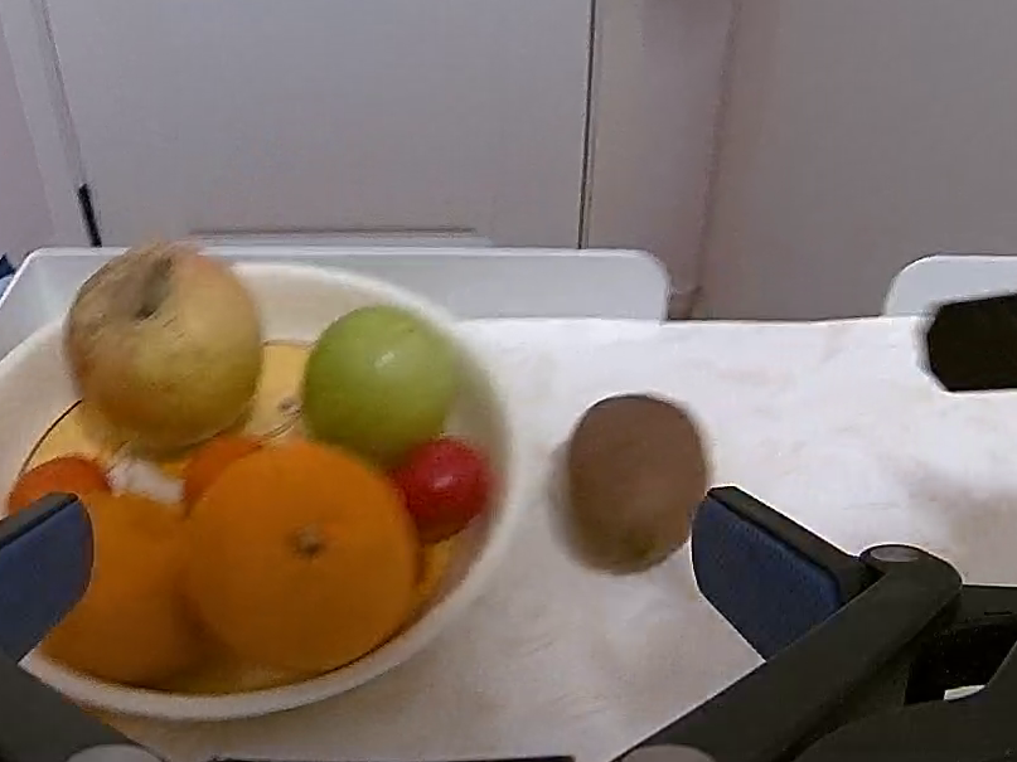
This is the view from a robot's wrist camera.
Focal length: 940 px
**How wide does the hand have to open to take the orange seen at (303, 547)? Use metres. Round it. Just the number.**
0.06

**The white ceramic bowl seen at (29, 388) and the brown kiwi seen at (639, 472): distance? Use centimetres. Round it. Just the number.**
23

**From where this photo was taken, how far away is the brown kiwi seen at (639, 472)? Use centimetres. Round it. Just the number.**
30

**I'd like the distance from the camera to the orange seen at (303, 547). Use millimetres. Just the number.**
227

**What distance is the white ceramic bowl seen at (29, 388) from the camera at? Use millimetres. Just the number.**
343

